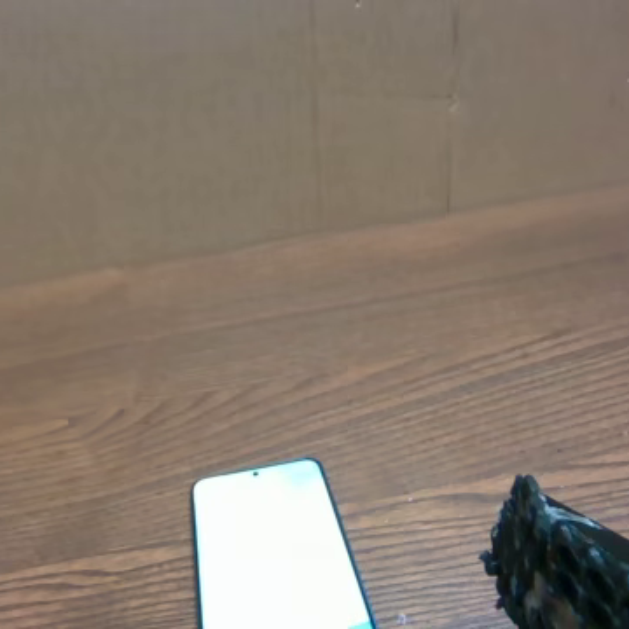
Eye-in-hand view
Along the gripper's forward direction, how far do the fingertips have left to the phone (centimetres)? about 11.9cm
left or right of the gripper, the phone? right
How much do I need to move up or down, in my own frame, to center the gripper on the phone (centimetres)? down by 15.4cm
